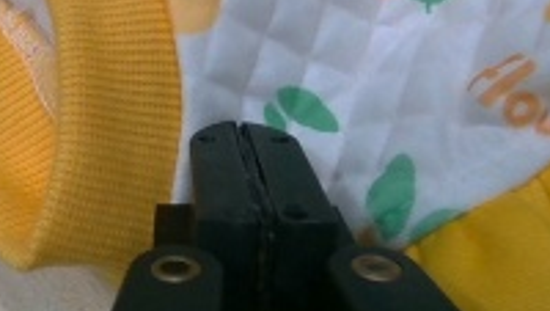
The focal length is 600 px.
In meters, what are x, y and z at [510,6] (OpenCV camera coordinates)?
(0.035, -0.023, 0.096)

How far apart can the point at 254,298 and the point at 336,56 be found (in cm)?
4.2

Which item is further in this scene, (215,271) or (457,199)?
(457,199)

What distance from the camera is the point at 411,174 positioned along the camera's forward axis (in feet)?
0.306

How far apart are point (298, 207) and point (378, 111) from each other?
0.028m

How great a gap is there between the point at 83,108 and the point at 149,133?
0.44 inches

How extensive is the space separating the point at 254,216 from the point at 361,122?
0.030m

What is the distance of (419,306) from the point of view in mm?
66

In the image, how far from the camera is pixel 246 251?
74mm

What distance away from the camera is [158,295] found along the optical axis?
6.4cm

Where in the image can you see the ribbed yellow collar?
[59, 70]

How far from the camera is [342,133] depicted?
0.096 metres

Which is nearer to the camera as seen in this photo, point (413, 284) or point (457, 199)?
point (413, 284)

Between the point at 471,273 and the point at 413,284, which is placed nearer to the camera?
the point at 413,284

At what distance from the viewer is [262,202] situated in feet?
0.257

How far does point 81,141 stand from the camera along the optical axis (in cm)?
8.0

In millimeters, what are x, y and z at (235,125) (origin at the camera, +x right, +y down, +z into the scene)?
(-6, -5, 93)

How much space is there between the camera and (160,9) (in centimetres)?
8.8
